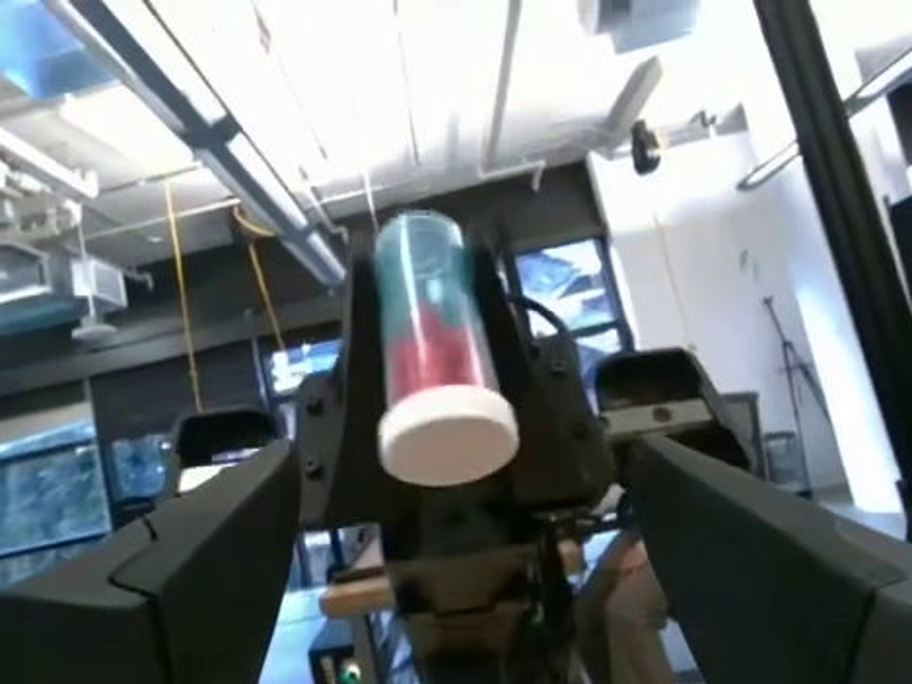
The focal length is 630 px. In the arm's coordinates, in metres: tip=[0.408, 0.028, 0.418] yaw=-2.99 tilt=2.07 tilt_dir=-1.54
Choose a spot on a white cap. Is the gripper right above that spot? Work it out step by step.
White cap: at (448, 432)
Going straight down, the gripper lands at: (463, 466)
Gap right in the image ≈ -0.001 m
Gap up in the image ≈ 0.007 m
Image right, in the arm's axes = (cos(yaw), sin(yaw)) = (cos(-2.99), sin(-2.99)) = (-0.989, -0.151)
Image up, in the arm's axes = (-sin(yaw), cos(yaw)) = (0.151, -0.989)
Move = gap right × image right + gap up × image up = -0.001 × (-0.989, -0.151) + 0.007 × (0.151, -0.989) = (0.002, -0.007) m
Target = tip + move = (0.408, 0.028) + (0.002, -0.007) = (0.410, 0.021) m
Distance to move = √(0.002² + (-0.007)²) = 0.007 m
Lined up (within 0.02 m)? 0.007 < 0.02, so yes
